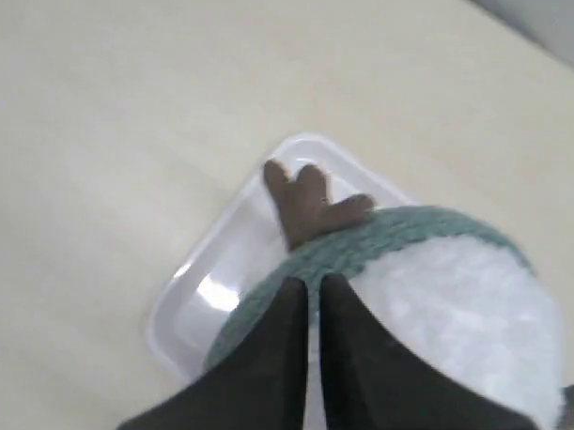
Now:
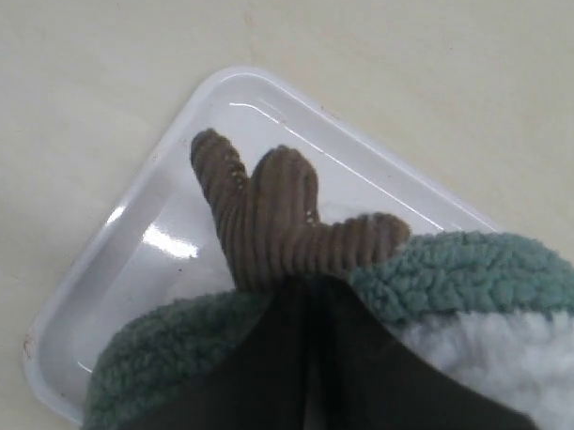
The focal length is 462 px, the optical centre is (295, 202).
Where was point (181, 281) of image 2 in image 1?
[255, 282]
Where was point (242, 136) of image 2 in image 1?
hidden
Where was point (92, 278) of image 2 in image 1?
[195, 274]
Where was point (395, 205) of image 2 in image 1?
hidden
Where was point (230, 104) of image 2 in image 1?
[297, 159]
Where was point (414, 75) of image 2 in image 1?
[437, 142]
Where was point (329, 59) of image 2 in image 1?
[370, 129]
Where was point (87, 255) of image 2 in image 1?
[193, 258]
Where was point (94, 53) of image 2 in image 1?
[207, 123]
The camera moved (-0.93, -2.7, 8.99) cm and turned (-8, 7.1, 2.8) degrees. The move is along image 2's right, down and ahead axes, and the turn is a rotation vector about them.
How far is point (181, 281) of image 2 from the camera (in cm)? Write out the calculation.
In image 1: (255, 282)
Lens distortion: small
With the camera's turn undone = (255, 282) rotated by (8, -7.1, -2.8) degrees = (200, 221)
Disparity in y = 221 - 281 = -60 px
Pixels from centre = 221 - 202 = 19 px
Depth = (focal length × move down - pixels from centre × move ahead) / disparity = (462 × (-2.7) - 19 × 8.99) / (-60) = (-1247.4 - 170.81) / (-60) = -1418.21 / (-60) = 23.6 cm
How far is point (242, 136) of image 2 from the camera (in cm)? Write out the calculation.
In image 1: hidden, so can't triangulate
Estimated depth ≈ 25.8 cm
